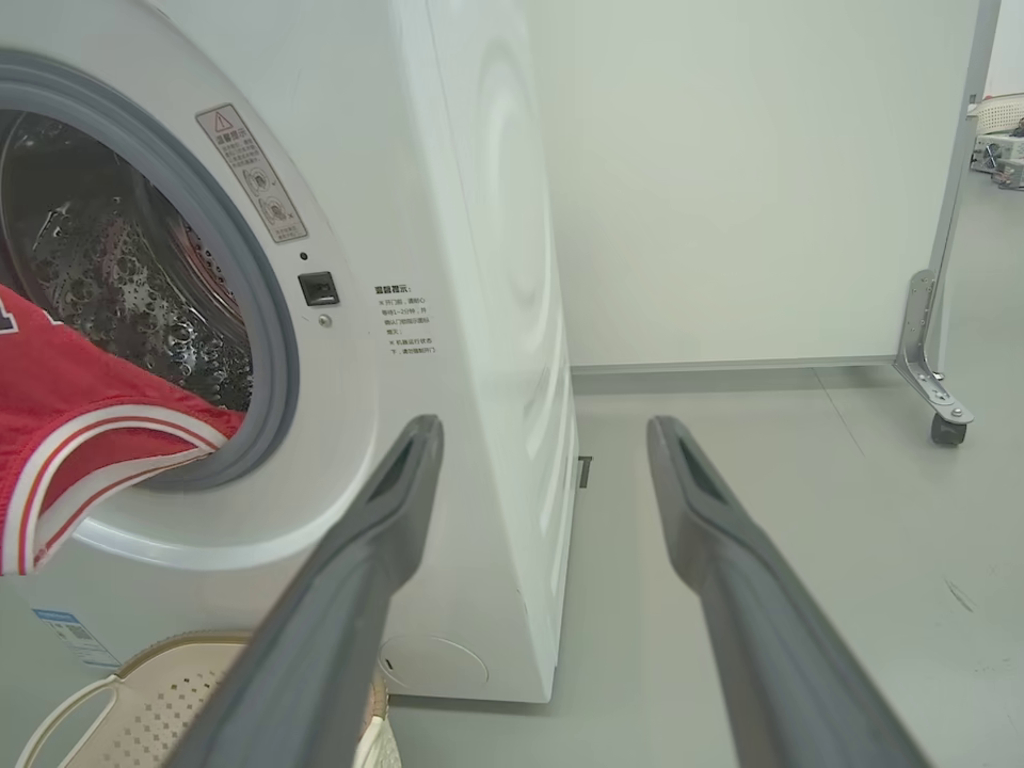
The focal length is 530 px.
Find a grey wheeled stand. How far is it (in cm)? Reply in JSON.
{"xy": [954, 414], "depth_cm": 77.1}
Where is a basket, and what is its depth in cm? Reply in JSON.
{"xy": [162, 684], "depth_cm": 48.8}
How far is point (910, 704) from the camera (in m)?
0.482
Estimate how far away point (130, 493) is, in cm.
45.2
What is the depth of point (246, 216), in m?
0.310
